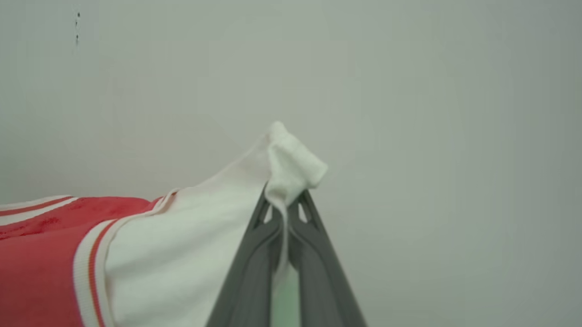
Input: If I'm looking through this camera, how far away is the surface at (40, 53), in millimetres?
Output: 322 millimeters.
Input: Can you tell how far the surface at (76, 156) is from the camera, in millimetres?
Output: 331 millimeters.
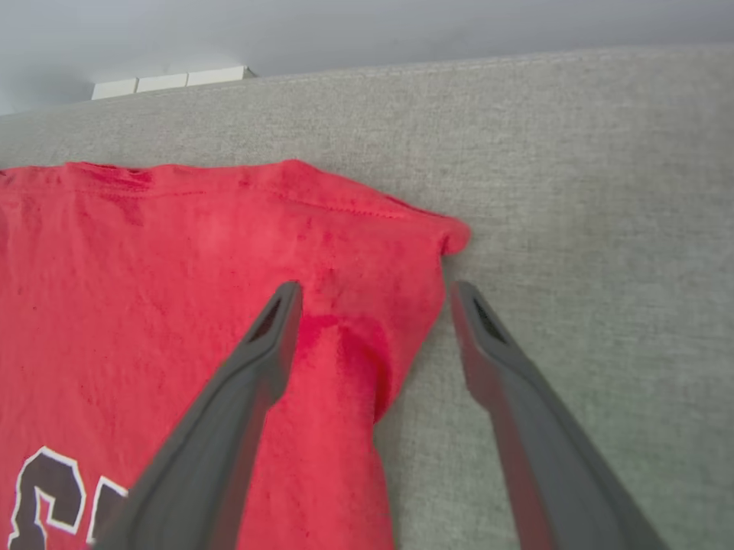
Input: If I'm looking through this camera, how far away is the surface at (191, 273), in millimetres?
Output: 172 millimeters.
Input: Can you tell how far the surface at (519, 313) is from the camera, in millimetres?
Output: 131 millimeters.
